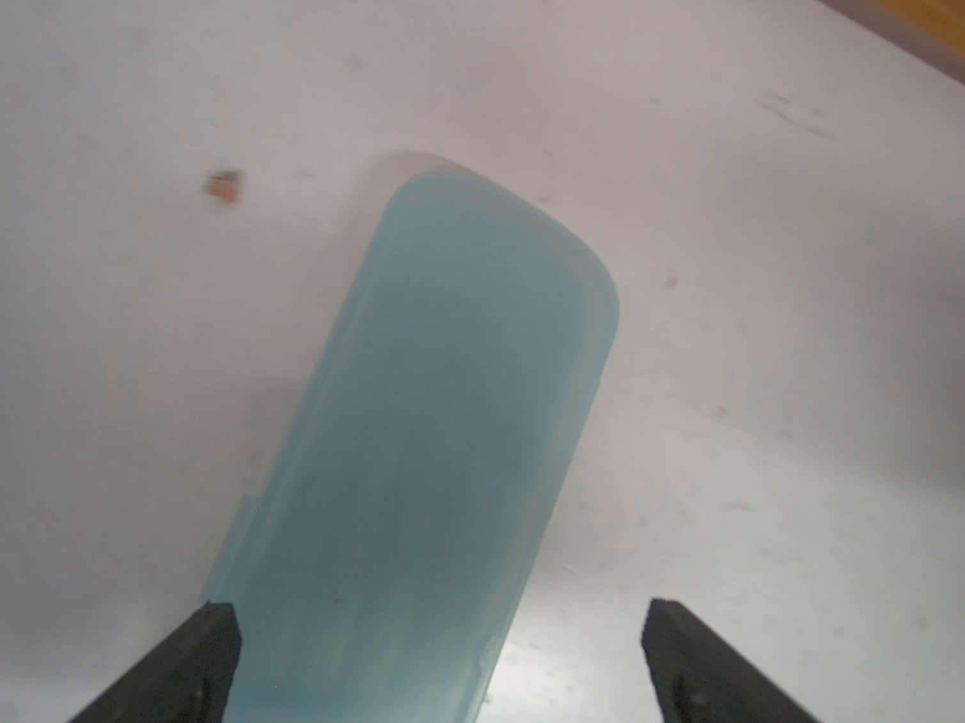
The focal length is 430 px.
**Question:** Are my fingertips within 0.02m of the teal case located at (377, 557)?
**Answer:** No.

